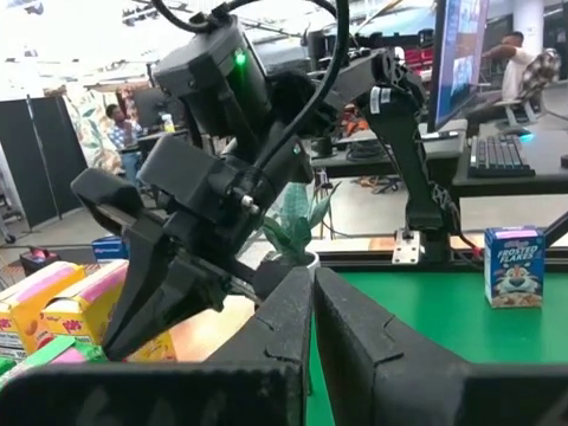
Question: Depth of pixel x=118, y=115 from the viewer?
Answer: 515.8 centimetres

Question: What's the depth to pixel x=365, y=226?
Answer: 334.6 centimetres

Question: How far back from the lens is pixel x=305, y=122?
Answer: 28.9 centimetres

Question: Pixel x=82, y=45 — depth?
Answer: 517.6 centimetres

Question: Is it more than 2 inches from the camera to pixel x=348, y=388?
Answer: yes

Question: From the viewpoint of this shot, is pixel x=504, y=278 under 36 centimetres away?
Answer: no

